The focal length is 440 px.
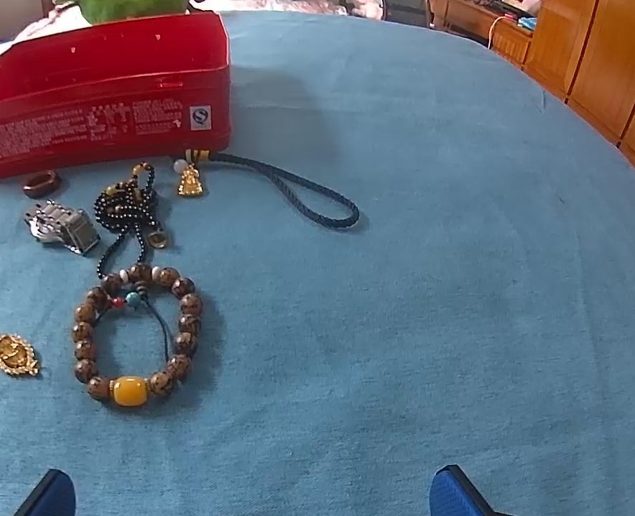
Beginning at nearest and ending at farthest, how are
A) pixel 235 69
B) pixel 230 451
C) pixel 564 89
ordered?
pixel 230 451
pixel 235 69
pixel 564 89

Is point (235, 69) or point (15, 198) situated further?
point (235, 69)

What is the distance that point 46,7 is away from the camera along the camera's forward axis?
6.772 ft

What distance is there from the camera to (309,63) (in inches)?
19.98

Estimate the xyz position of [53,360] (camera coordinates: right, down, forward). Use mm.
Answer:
(-124, 44, 177)

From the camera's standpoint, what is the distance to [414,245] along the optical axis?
0.273 meters

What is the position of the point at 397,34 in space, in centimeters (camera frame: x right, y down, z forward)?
(15.6, -41.4, 72.9)

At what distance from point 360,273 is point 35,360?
0.579 ft

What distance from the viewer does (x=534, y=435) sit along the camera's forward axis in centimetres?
18.7

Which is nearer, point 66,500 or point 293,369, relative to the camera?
point 66,500

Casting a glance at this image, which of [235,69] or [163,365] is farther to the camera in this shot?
[235,69]

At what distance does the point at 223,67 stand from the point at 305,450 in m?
0.250

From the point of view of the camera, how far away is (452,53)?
0.695m

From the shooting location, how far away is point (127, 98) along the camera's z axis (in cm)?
27.7

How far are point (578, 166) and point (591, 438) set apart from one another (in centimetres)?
36.6

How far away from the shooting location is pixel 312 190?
0.299 m

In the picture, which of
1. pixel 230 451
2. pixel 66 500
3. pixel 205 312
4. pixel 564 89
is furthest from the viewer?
pixel 564 89

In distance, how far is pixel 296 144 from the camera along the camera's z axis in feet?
1.131

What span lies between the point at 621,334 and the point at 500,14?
2511 mm

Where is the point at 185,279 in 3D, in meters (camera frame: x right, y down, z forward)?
(-0.065, 0.010, 0.213)

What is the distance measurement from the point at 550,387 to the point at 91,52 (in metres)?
0.536

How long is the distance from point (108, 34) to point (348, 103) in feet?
0.920

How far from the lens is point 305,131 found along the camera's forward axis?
364mm
